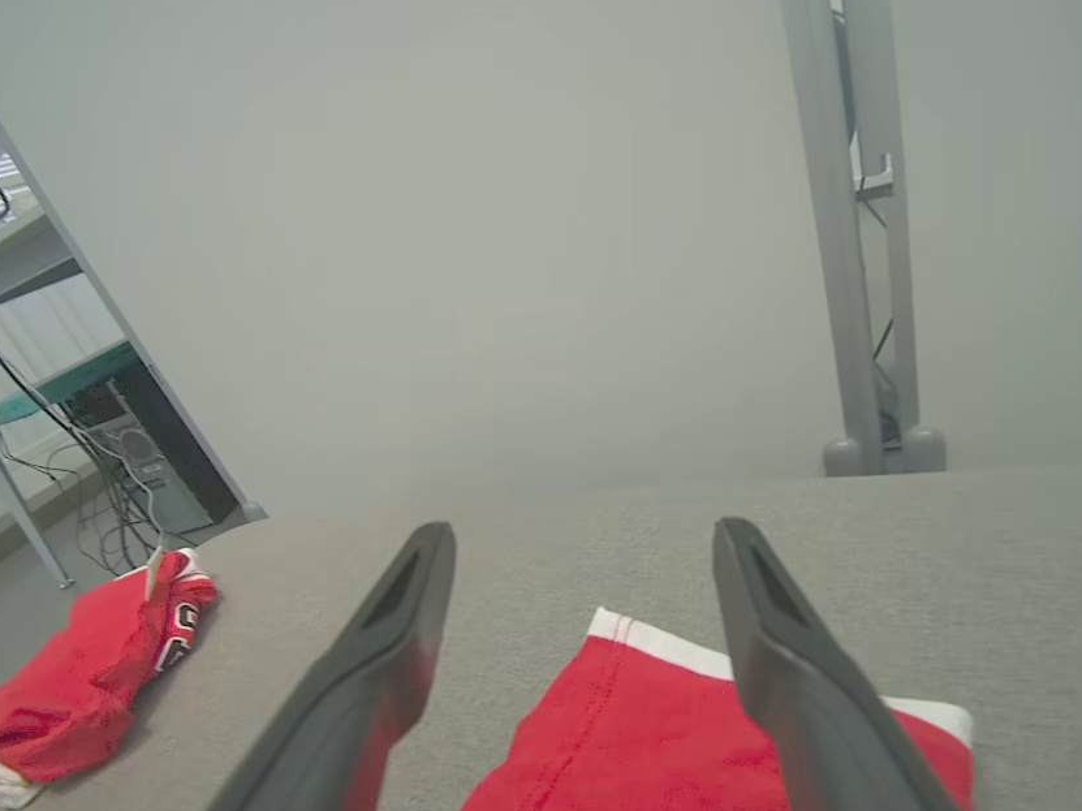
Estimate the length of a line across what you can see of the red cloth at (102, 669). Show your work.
Real size ≈ 17.1 cm
Edge pixels: (6, 765), (200, 573)
Size in pixels = √((200 − 6)² + (765 − 573)²) = 273 px
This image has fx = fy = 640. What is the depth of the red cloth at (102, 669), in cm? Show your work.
Depth = focal length × real size ÷ size in pixels = 640 × 17.1 ÷ 273 = 40.1 cm
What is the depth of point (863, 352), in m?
0.62
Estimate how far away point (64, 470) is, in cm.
192.7
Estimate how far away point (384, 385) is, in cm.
85.3
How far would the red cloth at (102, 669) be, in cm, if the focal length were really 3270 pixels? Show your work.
Depth = focal length × real size ÷ size in pixels = 3270 × 17.1 ÷ 273 = 204.8 cm
